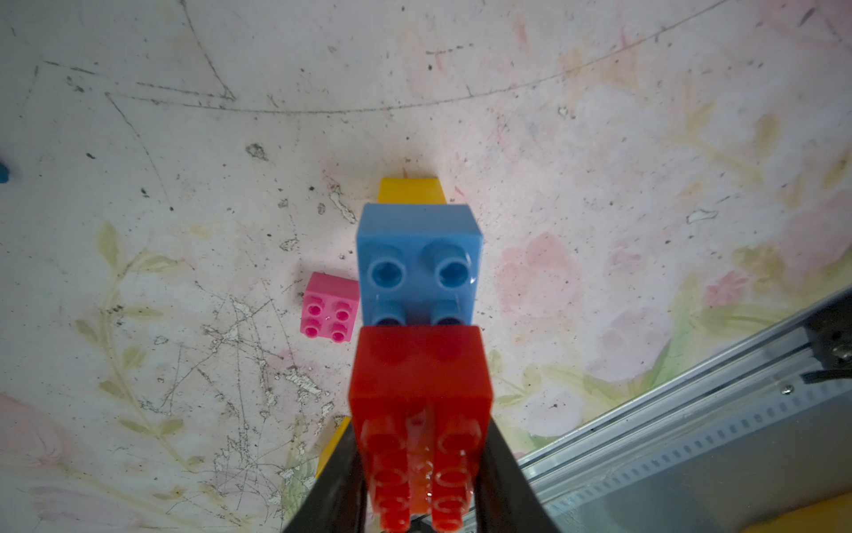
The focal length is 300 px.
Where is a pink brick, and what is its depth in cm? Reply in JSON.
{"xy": [329, 306], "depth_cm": 17.7}
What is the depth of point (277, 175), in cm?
15.8
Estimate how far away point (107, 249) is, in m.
0.173
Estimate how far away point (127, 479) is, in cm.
28.8
